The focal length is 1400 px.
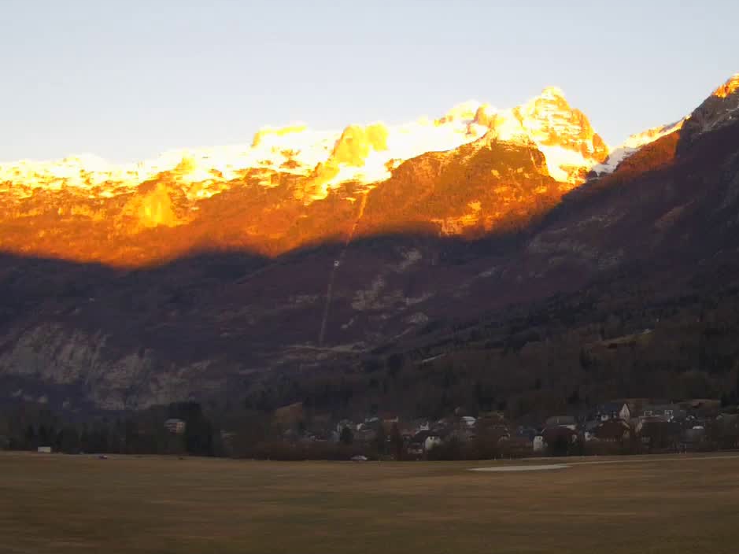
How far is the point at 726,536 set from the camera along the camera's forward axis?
78.3m

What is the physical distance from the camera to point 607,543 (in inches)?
3090

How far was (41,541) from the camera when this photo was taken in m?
74.1

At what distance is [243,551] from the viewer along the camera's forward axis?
7500 centimetres

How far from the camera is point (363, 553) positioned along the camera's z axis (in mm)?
75612

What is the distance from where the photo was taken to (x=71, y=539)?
76.3 meters

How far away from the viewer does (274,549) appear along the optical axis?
76.5 metres

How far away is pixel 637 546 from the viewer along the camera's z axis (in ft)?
250
